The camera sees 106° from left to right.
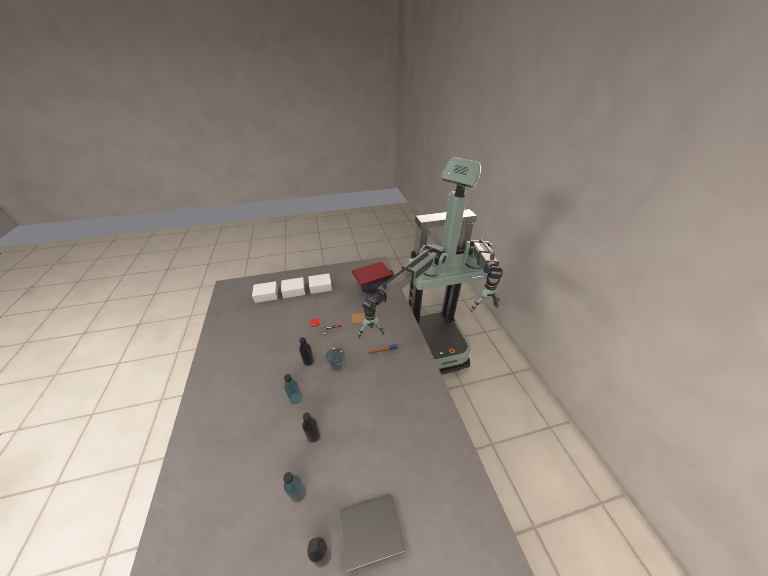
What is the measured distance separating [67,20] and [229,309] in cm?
457.8

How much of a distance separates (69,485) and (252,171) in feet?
14.977

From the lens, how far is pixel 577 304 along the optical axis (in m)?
2.057

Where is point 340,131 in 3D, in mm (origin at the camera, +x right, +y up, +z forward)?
(-749, 2695, 4987)

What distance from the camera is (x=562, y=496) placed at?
1914 millimetres

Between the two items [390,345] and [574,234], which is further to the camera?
[574,234]

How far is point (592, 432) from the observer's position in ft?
6.923

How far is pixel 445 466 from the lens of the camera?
1.297 meters

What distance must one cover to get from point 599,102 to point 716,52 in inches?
20.35

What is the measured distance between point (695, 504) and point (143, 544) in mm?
2600

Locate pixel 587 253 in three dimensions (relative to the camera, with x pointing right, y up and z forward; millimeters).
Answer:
(1345, 228, 1914)

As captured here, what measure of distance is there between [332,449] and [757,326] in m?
1.890

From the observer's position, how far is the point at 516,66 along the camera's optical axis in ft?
7.393

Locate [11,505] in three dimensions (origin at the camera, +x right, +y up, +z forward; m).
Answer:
(-2.413, -1.409, 1.876)

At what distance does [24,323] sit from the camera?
307.9 centimetres

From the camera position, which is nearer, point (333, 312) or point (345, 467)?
point (345, 467)

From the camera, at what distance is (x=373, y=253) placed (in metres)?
4.089

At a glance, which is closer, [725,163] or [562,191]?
[725,163]

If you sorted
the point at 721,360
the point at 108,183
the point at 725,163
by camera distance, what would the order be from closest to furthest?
the point at 725,163
the point at 721,360
the point at 108,183

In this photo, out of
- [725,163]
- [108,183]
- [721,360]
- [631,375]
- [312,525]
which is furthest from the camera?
[108,183]

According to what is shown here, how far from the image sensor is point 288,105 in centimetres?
457.3

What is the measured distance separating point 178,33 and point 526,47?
4.378m

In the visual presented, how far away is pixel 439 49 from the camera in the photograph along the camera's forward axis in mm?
3359
